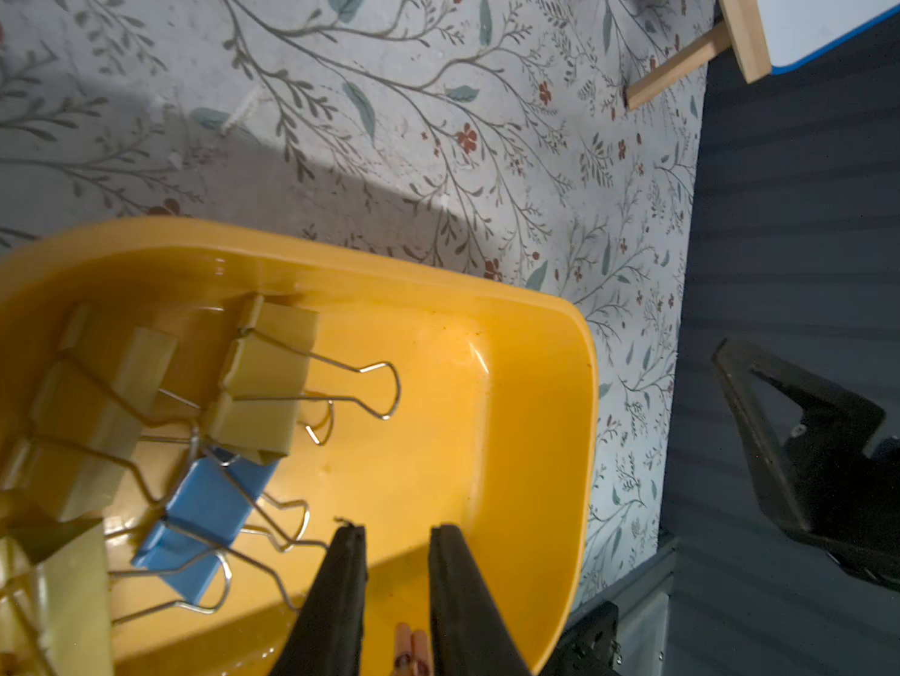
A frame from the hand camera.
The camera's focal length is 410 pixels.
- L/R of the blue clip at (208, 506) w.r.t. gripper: left
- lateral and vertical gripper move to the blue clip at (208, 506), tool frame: left: 0.060 m and down: 0.024 m
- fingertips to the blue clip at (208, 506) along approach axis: 0.030 m
